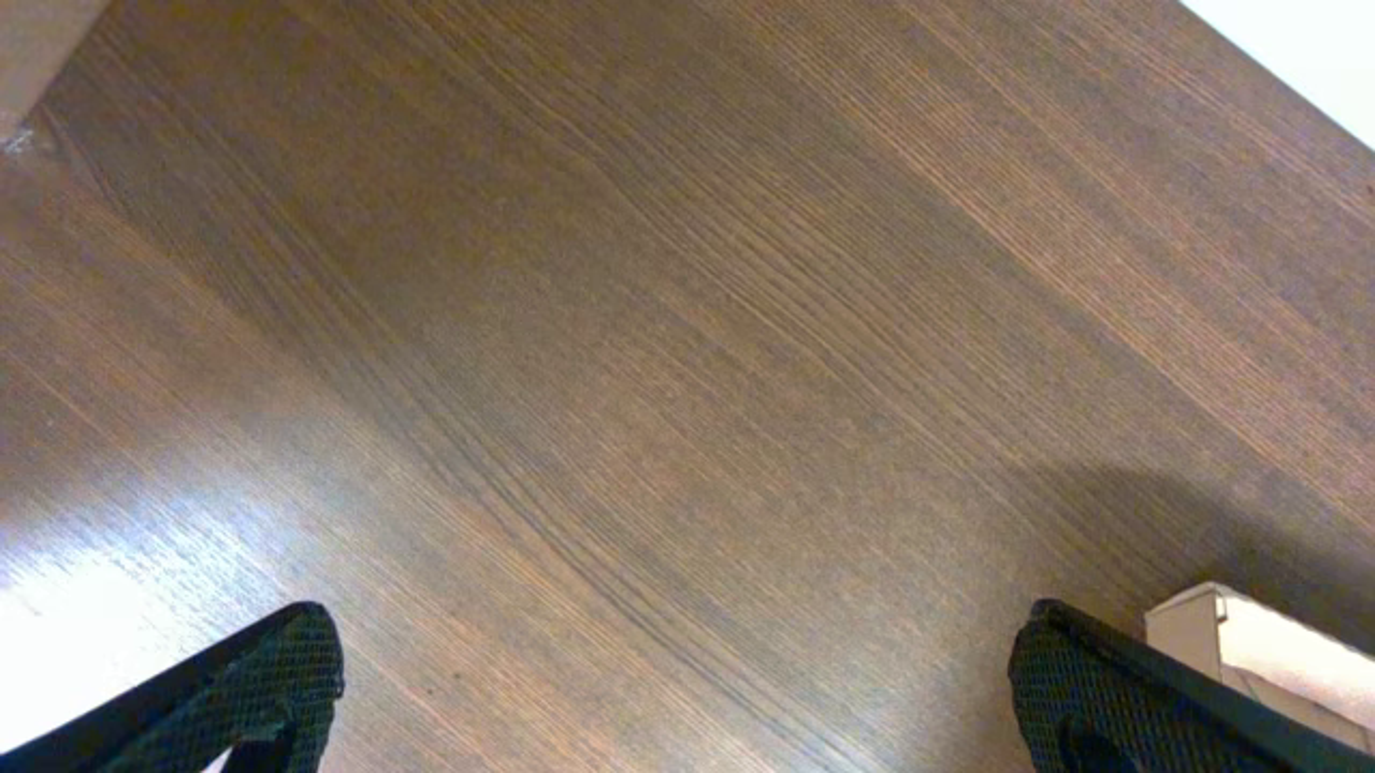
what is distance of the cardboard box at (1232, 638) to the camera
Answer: approximately 12.9 inches
